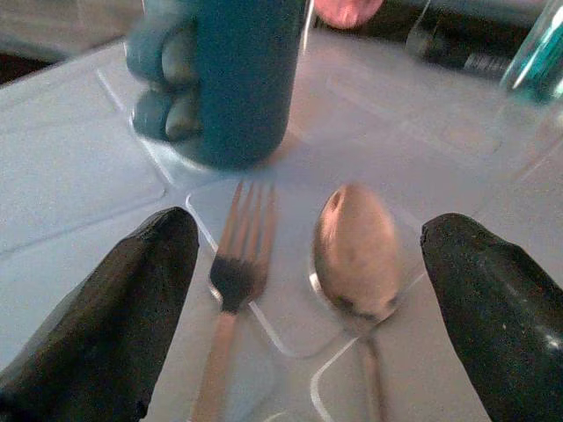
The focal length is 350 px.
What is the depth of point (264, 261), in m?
0.147
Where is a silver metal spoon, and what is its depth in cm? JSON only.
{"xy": [354, 242], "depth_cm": 14.5}
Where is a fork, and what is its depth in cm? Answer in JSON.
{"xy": [241, 263], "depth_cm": 14.3}
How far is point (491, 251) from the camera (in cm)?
7.4
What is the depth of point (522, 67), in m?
0.408
